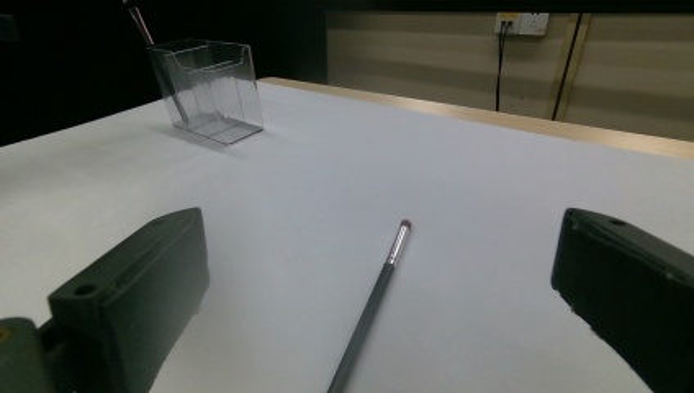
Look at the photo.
Please compute the straight-line distance between the spot at (125,203) and the spot at (513,184).
A: 55.5 cm B: 21.5 cm C: 13.4 cm D: 34.6 cm
D
How distant is the spot at (143,271) from the spot at (202,59)?
A: 27.9 cm B: 43.8 cm C: 68.7 cm
B
Let me know the depth of the spot at (513,184).
A: 30.7 cm B: 52.9 cm C: 91.3 cm
A
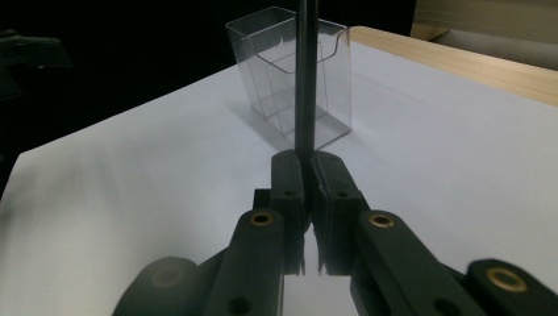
Please compute the straight-line distance between the spot at (494,111) and the spot at (59,44).
A: 125.9 cm B: 39.1 cm C: 21.8 cm D: 70.2 cm
B
How distant is the spot at (449,19) from the spot at (100,196)?
A: 159.8 cm B: 417.0 cm C: 258.1 cm
A
Let me know the depth of the spot at (100,196).
A: 61.6 cm B: 29.0 cm
B
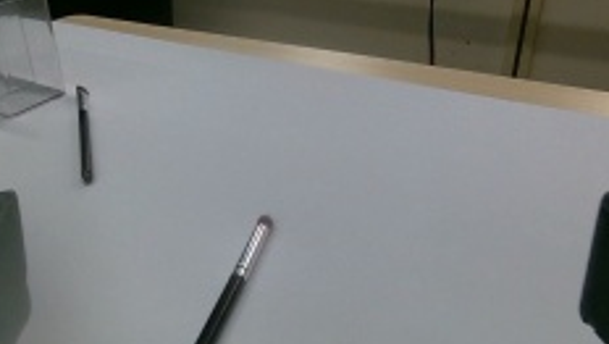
Please compute the straight-line distance between the spot at (234,101) and the spot at (108,198).
A: 15.0 cm B: 6.9 cm C: 3.2 cm
A
How distant is the spot at (305,305) from the spot at (90,22)?
A: 26.3 cm B: 61.2 cm C: 40.1 cm D: 93.2 cm
B
Let me know the depth of the spot at (484,66).
A: 1150.1 cm B: 302.9 cm C: 155.4 cm D: 590.2 cm
C
